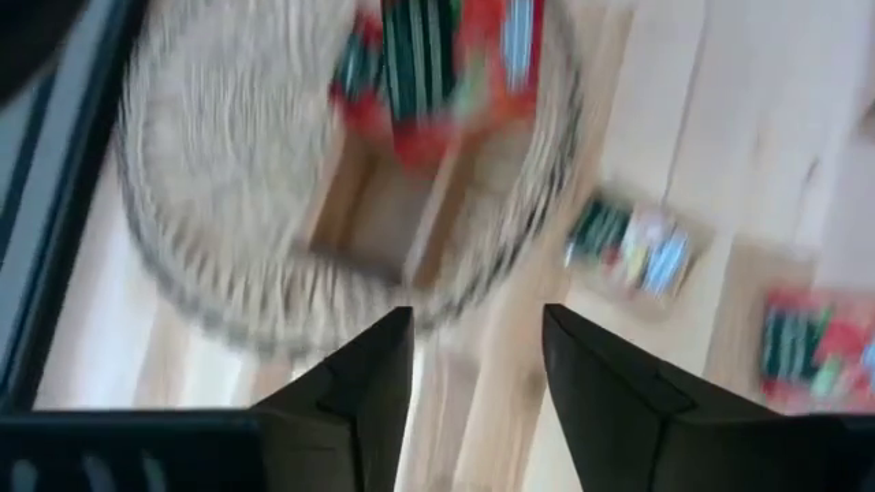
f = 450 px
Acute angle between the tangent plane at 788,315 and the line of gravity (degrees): 84
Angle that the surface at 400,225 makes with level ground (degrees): 2
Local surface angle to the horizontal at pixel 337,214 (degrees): 88
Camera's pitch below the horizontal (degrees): 76
